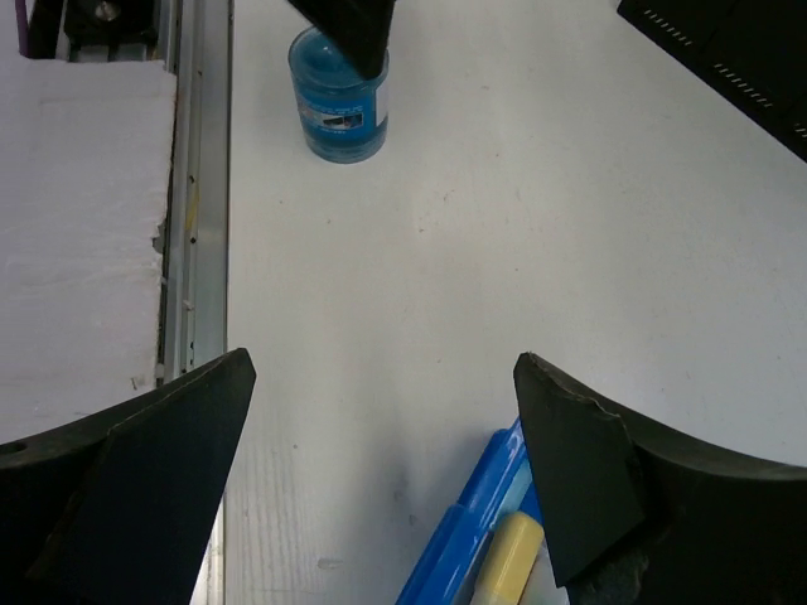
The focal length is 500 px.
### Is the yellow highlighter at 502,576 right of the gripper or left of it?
right

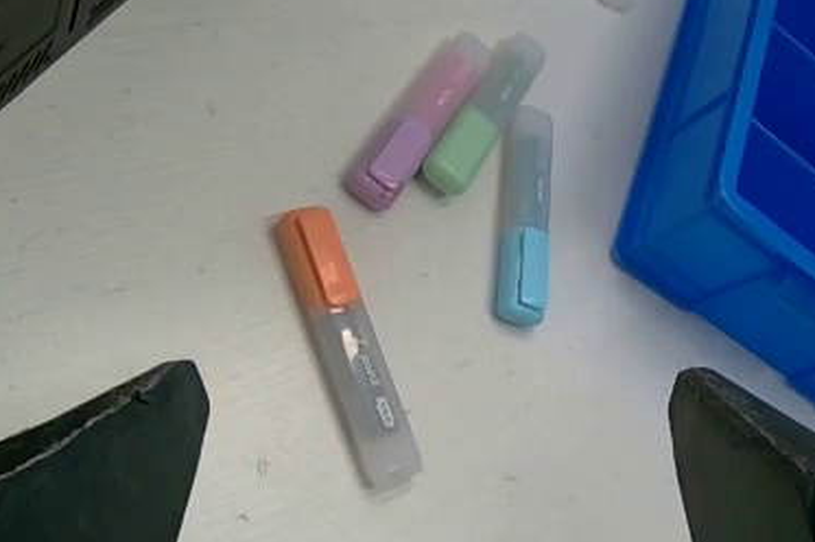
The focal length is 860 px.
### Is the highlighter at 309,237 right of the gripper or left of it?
left

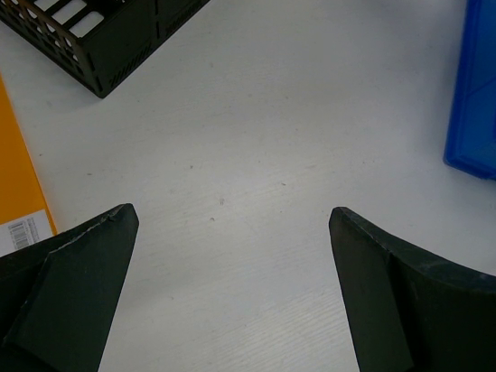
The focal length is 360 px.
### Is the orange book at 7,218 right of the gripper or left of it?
left

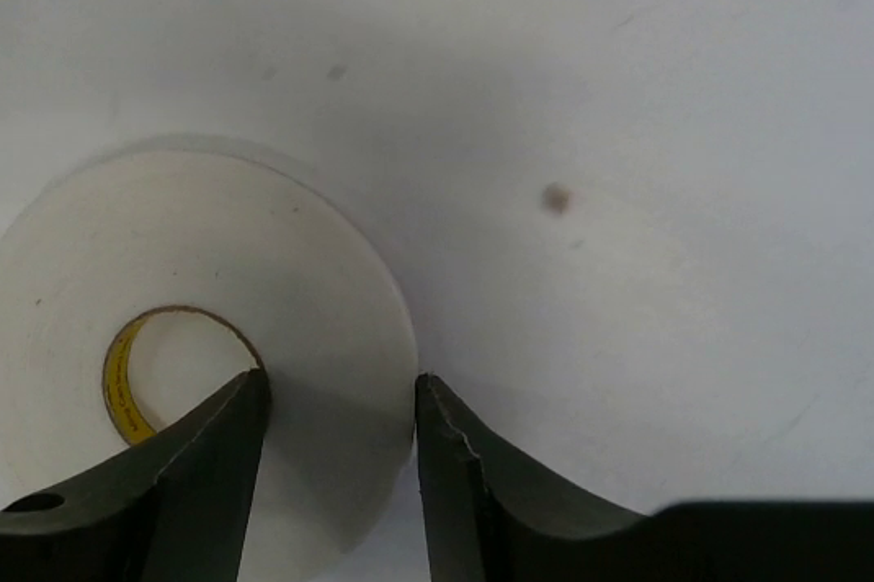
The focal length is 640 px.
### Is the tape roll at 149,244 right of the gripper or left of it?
left

